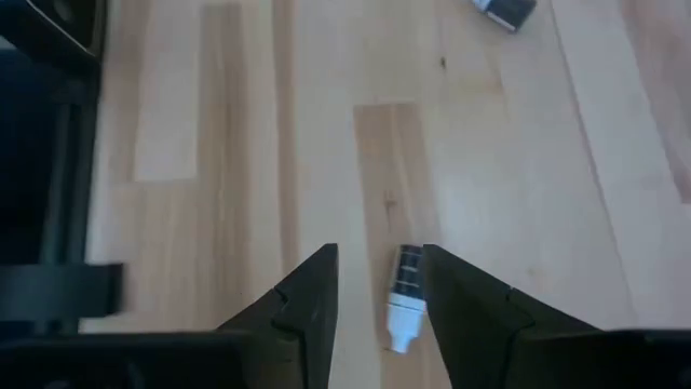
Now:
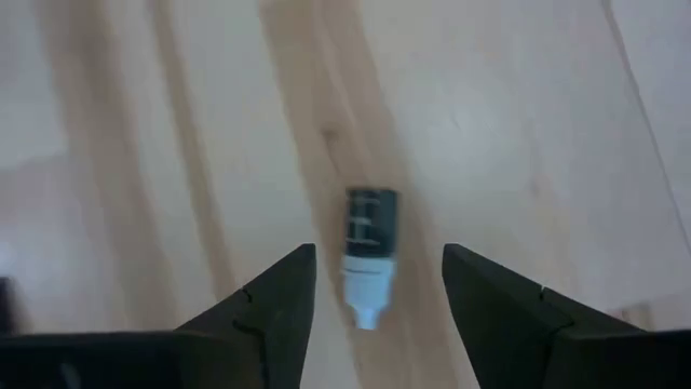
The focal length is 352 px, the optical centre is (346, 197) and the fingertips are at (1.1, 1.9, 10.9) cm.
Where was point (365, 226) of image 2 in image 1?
[411, 272]
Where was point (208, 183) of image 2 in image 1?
[295, 219]
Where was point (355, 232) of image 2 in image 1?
[403, 277]
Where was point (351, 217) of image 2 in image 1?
[401, 266]
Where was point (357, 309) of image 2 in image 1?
[395, 335]
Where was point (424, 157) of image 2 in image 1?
[455, 232]
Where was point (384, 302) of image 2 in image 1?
[415, 333]
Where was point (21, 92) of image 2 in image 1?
[173, 127]
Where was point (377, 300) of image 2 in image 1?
[410, 331]
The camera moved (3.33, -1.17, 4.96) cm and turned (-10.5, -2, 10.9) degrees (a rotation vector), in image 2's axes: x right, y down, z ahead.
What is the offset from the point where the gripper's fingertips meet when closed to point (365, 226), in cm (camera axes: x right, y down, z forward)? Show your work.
Same point in image 1: (411, 272)
Lens distortion: small
Without the rotation = (411, 272) rotated by (10.5, 2, -10.9) degrees = (429, 193)
Parallax in x = 429 - 365 = 64 px
Pixels from centre = 429 - 346 = 83 px
Depth = (focal length * move right - pixels from centre * move ahead) / parallax = (352 * 3.33 - 83 * 4.96) / 64 = (1172.16 - 411.68) / 64 = 760.48 / 64 = 11.9 cm
Right of the camera = (x - centre x) * depth / focal length = (365 - 346) * 11.9 / 352 = 0.6 cm
Down from the camera = (y - centre y) * depth / focal length = (226 - 197) * 11.9 / 352 = 1.0 cm
From the fingertips = (right, down, depth) - fingertips = (0.6, 1.0, 11.9) - (1.1, 1.9, 10.9) = (-0.5, -0.9, 1.0) cm
Between the fingers? maybe
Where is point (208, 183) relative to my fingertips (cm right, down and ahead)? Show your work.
Same point in image 1: (295, 219)
Lens distortion: small
Without the rotation = (295, 219) rotated by (10.5, 2, -10.9) degrees = (306, 163)
Parallax in x = 306 - 208 = 98 px
Pixels from centre = 306 - 346 = -40 px
Depth = (focal length * move right - pixels from centre * move ahead) / parallax = (352 * 3.33 - (-40) * 4.96) / 98 = (1172.16 - (-198.4)) / 98 = 1370.56 / 98 = 14.0 cm
Right of the camera = (x - centre x) * depth / focal length = (208 - 346) * 14.0 / 352 = -5.5 cm
Down from the camera = (y - centre y) * depth / focal length = (183 - 197) * 14.0 / 352 = -0.6 cm
From the fingertips = (right, down, depth) - fingertips = (-5.5, -0.6, 14.0) - (1.1, 1.9, 10.9) = (-6.6, -2.5, 3.1) cm
Between the fingers? no
